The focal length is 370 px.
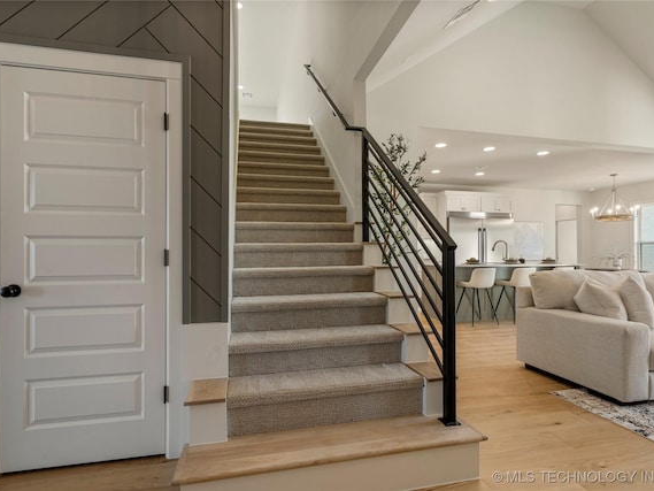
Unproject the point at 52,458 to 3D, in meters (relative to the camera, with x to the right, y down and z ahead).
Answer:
(-1.38, 1.07, 1.88)

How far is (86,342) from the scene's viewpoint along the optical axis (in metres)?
1.92

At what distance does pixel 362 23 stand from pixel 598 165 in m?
5.32

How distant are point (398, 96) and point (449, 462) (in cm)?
336

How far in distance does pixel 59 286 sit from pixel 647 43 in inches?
256

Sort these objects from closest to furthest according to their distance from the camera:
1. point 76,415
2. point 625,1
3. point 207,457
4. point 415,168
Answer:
1. point 207,457
2. point 76,415
3. point 415,168
4. point 625,1

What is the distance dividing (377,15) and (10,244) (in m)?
2.75

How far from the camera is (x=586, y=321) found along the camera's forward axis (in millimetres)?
2833

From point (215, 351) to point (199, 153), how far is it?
105 centimetres

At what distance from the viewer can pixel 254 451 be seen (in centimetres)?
163

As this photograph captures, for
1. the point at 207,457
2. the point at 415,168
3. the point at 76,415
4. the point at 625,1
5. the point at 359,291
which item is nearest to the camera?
the point at 207,457

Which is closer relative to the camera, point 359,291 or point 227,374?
point 227,374

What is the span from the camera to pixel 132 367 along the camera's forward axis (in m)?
1.97

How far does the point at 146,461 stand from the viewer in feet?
6.36

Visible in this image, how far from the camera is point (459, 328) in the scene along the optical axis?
5.11 metres

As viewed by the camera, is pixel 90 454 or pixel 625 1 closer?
pixel 90 454

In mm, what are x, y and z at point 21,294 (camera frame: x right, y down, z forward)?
(-1512, 244, 1852)

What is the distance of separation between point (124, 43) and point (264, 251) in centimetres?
148

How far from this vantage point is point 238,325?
224cm

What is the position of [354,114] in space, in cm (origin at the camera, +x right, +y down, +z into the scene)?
(26, -121, 338)

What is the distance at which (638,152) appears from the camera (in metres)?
5.07

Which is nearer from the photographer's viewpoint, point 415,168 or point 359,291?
point 359,291

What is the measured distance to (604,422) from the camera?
2321mm
